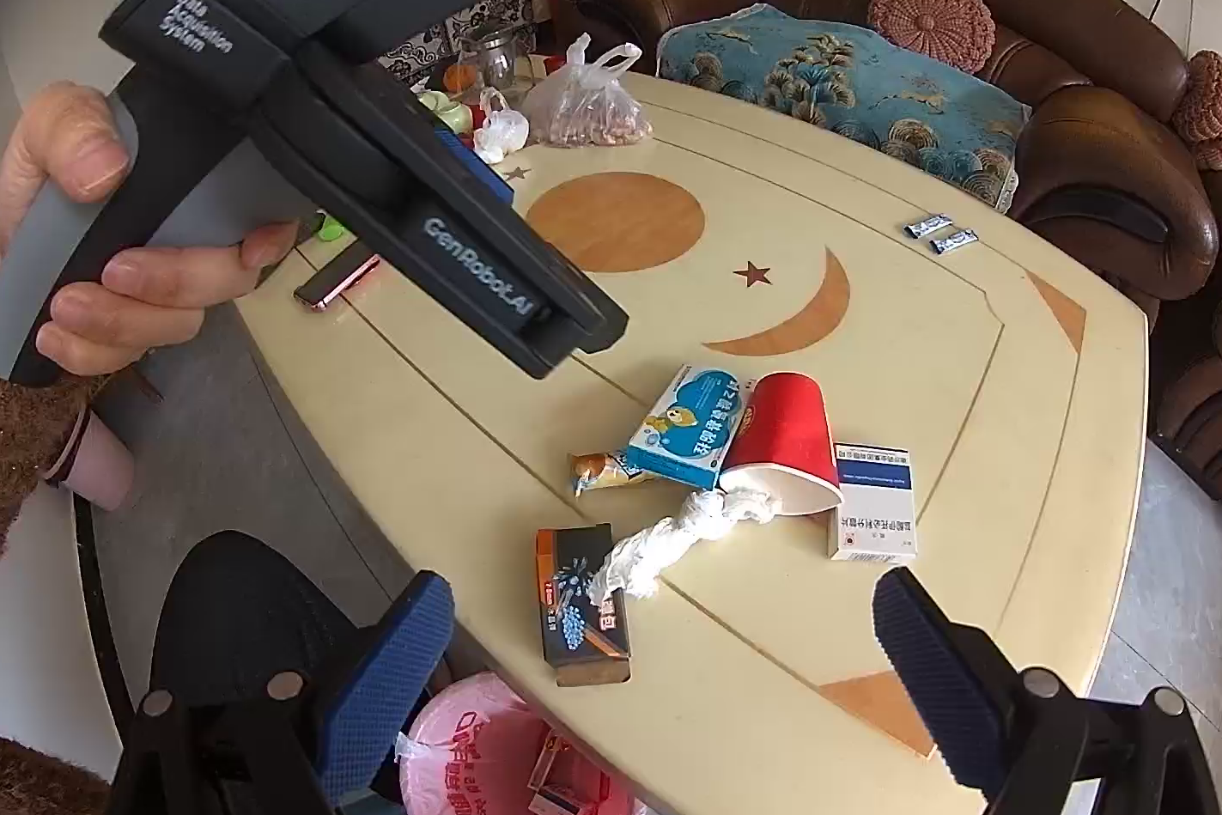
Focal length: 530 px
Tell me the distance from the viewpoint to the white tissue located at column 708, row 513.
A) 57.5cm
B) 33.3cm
B) 33.3cm
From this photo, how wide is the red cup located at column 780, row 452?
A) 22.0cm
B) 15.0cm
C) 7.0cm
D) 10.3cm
C) 7.0cm
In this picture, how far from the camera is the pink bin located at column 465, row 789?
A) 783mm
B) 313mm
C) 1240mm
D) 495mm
D) 495mm
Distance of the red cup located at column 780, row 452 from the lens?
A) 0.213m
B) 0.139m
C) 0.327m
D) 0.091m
C) 0.327m
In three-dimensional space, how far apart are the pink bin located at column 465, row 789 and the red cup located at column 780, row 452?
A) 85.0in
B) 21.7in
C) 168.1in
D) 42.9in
B) 21.7in
